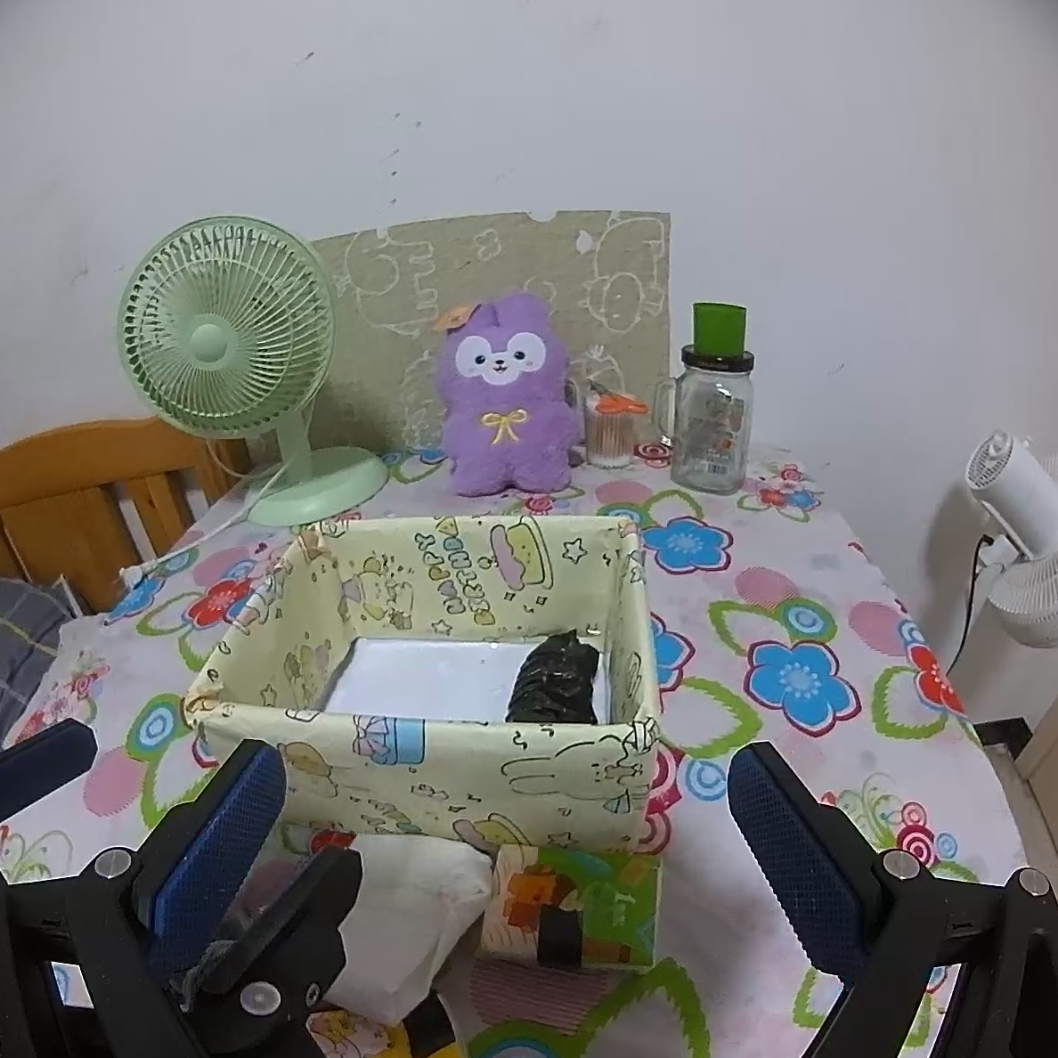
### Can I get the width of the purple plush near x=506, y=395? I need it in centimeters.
12.6 cm

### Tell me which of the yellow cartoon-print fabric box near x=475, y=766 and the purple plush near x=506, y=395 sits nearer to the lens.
the yellow cartoon-print fabric box

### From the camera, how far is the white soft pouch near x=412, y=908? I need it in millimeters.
185 mm

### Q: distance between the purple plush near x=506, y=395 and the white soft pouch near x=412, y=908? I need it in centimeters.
45.0 cm

